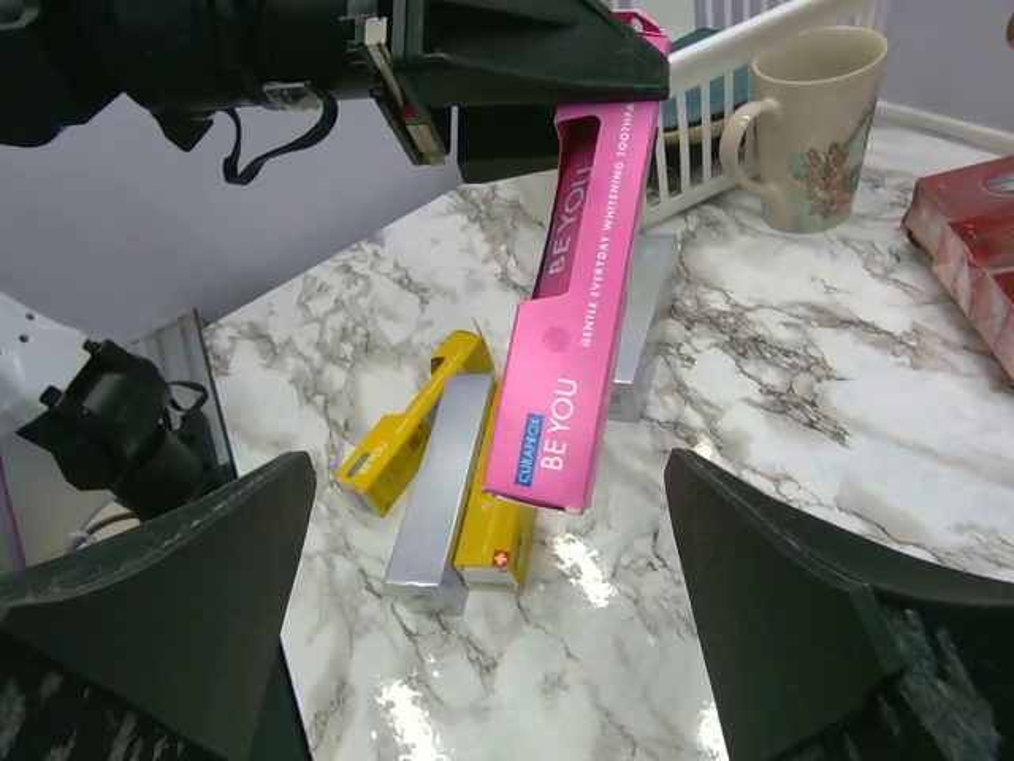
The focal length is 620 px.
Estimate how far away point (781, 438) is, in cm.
41.2
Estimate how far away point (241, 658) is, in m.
0.110
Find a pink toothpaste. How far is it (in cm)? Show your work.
Location: (564, 340)
Endpoints: (536, 504), (604, 106)
Size in the image = √((604 − 536)² + (504 − 106)²) = 404 px
Real size ≈ 13.0 cm
Distance from the camera = focal length × real size / size in the image = 620 × 13.0 / 404 = 20.0 cm
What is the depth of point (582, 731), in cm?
32.8
